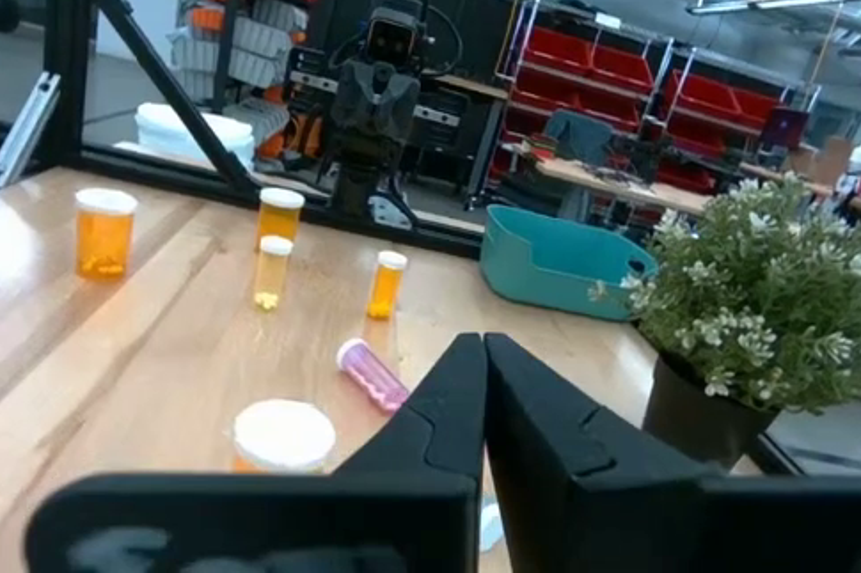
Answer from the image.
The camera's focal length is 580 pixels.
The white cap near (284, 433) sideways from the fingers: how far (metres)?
0.073 to the left
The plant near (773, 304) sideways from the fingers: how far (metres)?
0.204 to the right
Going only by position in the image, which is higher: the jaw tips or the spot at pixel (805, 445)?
the jaw tips
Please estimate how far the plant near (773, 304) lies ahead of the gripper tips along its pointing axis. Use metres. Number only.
0.223
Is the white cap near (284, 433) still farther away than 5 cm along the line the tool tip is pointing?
yes
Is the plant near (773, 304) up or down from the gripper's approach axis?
down
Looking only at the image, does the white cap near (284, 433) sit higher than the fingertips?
no
